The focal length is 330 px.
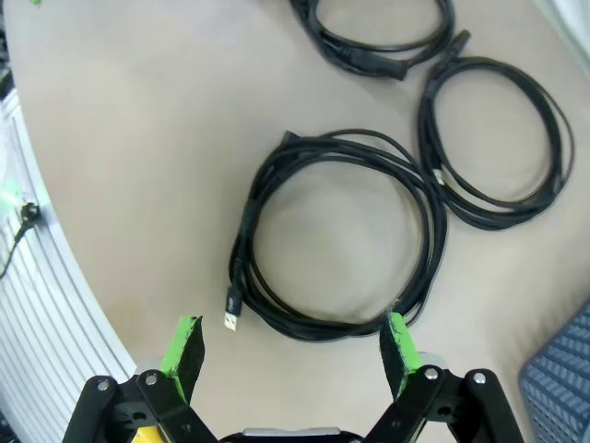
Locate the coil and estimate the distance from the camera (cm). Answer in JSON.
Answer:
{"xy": [249, 221], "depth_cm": 25.8}

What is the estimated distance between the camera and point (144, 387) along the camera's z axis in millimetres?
86

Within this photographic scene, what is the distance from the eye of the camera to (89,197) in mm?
283

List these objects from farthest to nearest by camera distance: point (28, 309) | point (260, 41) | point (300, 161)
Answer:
point (28, 309) → point (260, 41) → point (300, 161)

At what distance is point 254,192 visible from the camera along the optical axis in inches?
10.06

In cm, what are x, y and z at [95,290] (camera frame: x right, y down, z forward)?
(-19.5, 5.9, 28.2)

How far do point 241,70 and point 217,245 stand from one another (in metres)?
0.158

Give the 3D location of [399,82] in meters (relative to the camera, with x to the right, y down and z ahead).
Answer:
(0.093, -0.131, 0.269)

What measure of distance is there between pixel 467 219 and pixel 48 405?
71.8 cm

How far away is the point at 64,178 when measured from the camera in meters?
0.284

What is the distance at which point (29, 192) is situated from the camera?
0.434 metres

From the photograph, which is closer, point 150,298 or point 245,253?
point 245,253

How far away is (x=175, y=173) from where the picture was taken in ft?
0.912

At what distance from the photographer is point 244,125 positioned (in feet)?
0.903

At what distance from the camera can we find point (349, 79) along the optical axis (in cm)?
27.1

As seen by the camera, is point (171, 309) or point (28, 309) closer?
point (171, 309)

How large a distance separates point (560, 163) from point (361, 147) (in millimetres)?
211

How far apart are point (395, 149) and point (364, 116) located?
0.126 ft
